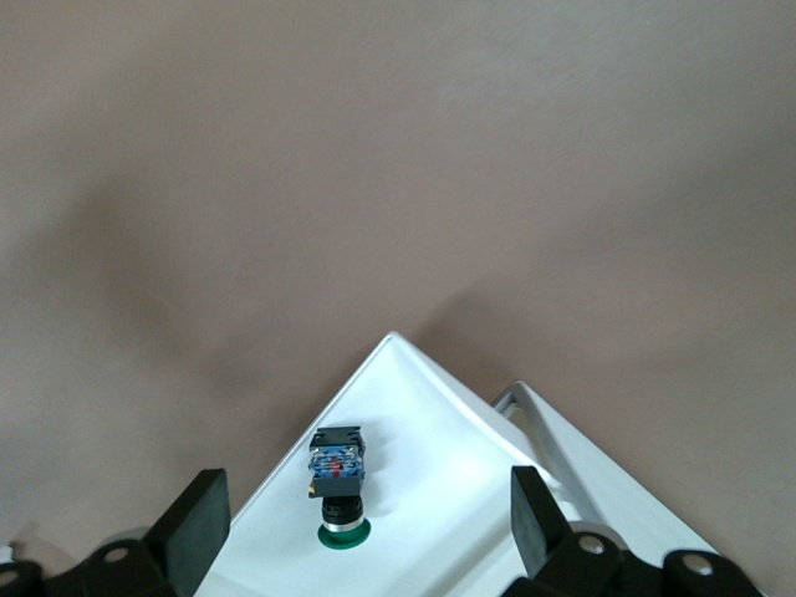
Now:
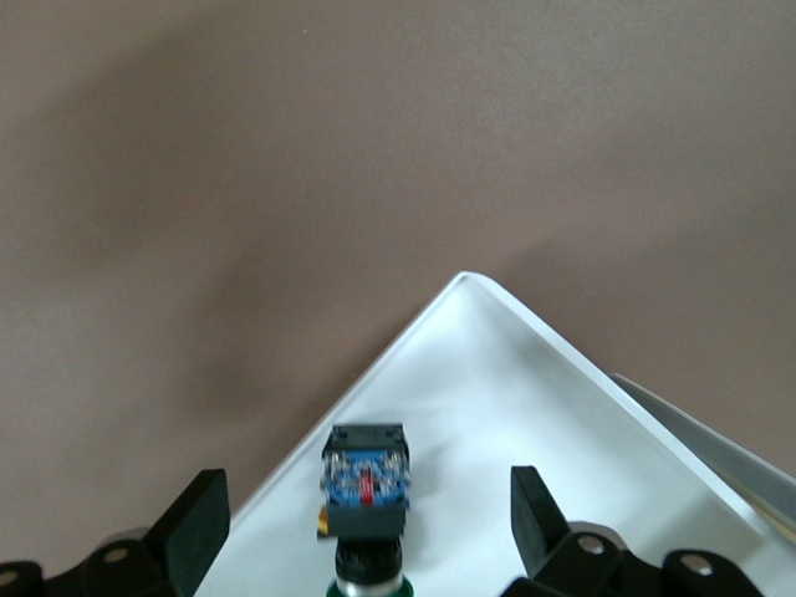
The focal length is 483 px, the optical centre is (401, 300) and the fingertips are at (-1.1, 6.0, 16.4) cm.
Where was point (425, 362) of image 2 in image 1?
[372, 388]
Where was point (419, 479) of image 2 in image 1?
[372, 460]
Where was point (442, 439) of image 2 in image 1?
[386, 435]
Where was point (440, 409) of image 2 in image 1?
[384, 417]
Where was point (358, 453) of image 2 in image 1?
[330, 447]
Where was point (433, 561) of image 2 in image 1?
[386, 510]
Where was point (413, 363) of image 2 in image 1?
[364, 390]
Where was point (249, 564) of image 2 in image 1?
[272, 515]
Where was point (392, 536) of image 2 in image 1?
[354, 495]
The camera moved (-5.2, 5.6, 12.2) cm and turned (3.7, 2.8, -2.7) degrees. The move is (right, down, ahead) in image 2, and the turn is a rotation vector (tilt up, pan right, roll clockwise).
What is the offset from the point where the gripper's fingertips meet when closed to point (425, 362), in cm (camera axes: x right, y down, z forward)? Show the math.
In image 1: (372, 388)
Lens distortion: small
Without the rotation = (372, 388) rotated by (-3.7, -2.8, 2.7) degrees = (343, 419)
Parallax in x = 343 - 425 = -82 px
Pixels from centre = 343 - 401 = -58 px
Depth = (focal length * move right - pixels from centre * move ahead) / parallax = (483 * (-5.2) - (-58) * 12.2) / (-82) = (-2511.6 - (-707.6)) / (-82) = -1804 / (-82) = 22.0 cm
Right of the camera = (x - centre x) * depth / focal length = (425 - 401) * 22.0 / 483 = 1.1 cm
Down from the camera = (y - centre y) * depth / focal length = (362 - 300) * 22.0 / 483 = 2.8 cm
From the fingertips = (right, down, depth) - fingertips = (1.1, 2.8, 22.0) - (-1.1, 6.0, 16.4) = (2.2, -3.2, 5.6) cm
If I closed now, would that point be between the fingertips? no
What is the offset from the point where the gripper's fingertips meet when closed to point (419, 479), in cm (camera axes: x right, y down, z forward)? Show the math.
In image 1: (372, 460)
Lens distortion: small
Without the rotation = (372, 460) rotated by (-3.7, -2.8, 2.7) degrees = (339, 494)
Parallax in x = 339 - 419 = -80 px
Pixels from centre = 339 - 401 = -62 px
Depth = (focal length * move right - pixels from centre * move ahead) / parallax = (483 * (-5.2) - (-62) * 12.2) / (-80) = (-2511.6 - (-756.4)) / (-80) = -1755.2 / (-80) = 21.9 cm
Right of the camera = (x - centre x) * depth / focal length = (419 - 401) * 21.9 / 483 = 0.8 cm
Down from the camera = (y - centre y) * depth / focal length = (479 - 300) * 21.9 / 483 = 8.1 cm
From the fingertips = (right, down, depth) - fingertips = (0.8, 8.1, 21.9) - (-1.1, 6.0, 16.4) = (1.9, 2.1, 5.5) cm
If I closed now, would that point be between the fingertips? no
